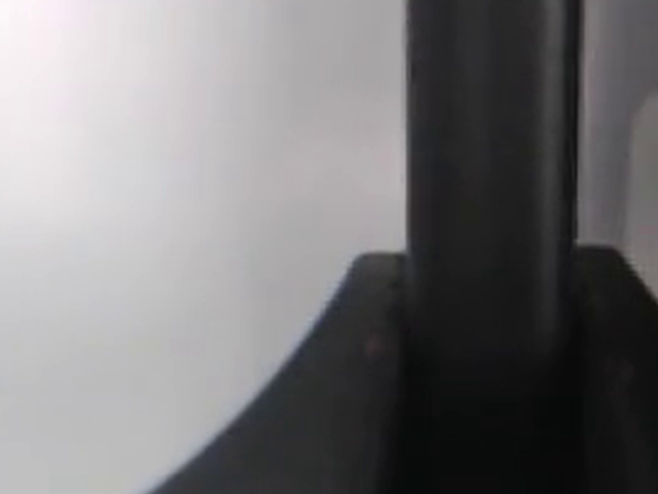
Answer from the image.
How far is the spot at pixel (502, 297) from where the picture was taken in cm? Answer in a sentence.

The camera is separated from the spot at pixel (502, 297) by 9.5 cm.

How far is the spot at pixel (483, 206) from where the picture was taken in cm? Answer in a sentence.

The camera is separated from the spot at pixel (483, 206) by 9.3 cm.

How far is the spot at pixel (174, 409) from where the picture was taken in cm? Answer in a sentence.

The camera is separated from the spot at pixel (174, 409) by 16.1 cm.

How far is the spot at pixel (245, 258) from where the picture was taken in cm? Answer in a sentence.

The camera is separated from the spot at pixel (245, 258) by 15.2 cm.

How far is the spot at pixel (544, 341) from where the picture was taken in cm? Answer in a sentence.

The camera is separated from the spot at pixel (544, 341) by 9.6 cm.

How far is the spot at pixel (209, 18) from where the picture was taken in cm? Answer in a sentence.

The camera is separated from the spot at pixel (209, 18) by 14.3 cm.

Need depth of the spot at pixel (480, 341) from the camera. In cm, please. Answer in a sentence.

The depth of the spot at pixel (480, 341) is 9.7 cm.

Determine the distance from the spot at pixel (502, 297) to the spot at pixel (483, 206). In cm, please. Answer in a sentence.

The straight-line distance between the spot at pixel (502, 297) and the spot at pixel (483, 206) is 0.8 cm.

